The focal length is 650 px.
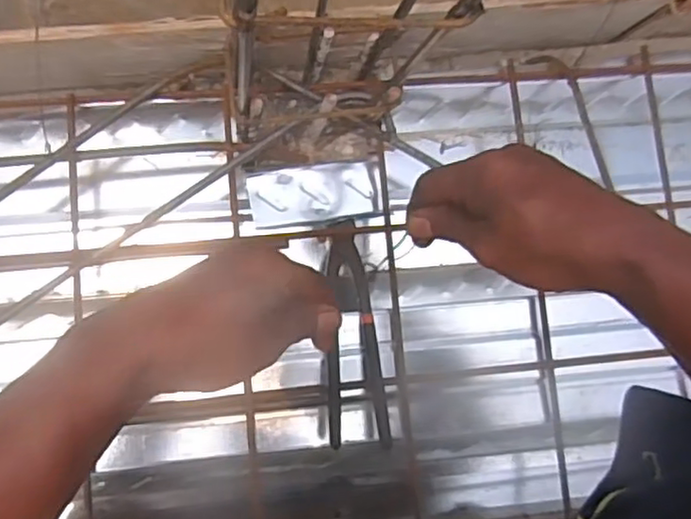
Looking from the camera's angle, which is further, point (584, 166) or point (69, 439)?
point (584, 166)

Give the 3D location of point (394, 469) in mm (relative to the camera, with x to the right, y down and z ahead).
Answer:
(49, 215, 687)

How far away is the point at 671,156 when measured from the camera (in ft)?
2.519

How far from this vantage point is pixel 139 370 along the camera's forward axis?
0.289 m

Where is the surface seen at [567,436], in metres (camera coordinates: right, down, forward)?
(0.230, 0.184, 0.711)

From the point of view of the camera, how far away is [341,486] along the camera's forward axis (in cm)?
67.9

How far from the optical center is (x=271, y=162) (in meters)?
0.699

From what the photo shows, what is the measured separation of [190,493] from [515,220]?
18.83 inches

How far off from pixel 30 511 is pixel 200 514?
1.429 ft

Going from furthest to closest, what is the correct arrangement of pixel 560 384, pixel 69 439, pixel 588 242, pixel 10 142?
1. pixel 560 384
2. pixel 10 142
3. pixel 588 242
4. pixel 69 439

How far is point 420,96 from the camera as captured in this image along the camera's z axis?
0.683 meters

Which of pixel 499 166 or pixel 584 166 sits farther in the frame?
pixel 584 166

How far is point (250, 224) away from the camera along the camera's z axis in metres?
0.660

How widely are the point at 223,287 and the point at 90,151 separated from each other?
382 millimetres

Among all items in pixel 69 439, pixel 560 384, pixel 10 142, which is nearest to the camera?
pixel 69 439

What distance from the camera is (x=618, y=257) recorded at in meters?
0.309

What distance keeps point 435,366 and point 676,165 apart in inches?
14.56

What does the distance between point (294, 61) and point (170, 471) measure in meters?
0.440

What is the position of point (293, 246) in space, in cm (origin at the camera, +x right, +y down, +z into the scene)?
(-6.7, -1.7, 83.1)

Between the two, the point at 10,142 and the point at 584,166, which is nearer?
the point at 10,142

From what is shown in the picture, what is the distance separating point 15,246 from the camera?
69.9 cm

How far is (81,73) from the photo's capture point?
2.020ft

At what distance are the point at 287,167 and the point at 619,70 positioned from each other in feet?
1.240
